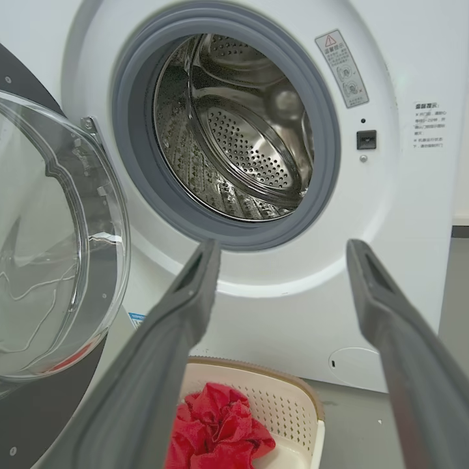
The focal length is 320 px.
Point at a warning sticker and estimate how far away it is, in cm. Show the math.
Pixel: (330, 43)
Edges: (326, 34), (360, 104)
Size in pixels = √((360 − 326)² + (104 − 34)²) = 78 px
Physical size ≈ 8.2 cm
Depth = focal length × physical size / size in pixels = 320 × 8.2 / 78 = 33.6 cm
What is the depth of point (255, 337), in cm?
60.4
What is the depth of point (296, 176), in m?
0.849
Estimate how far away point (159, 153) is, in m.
0.563
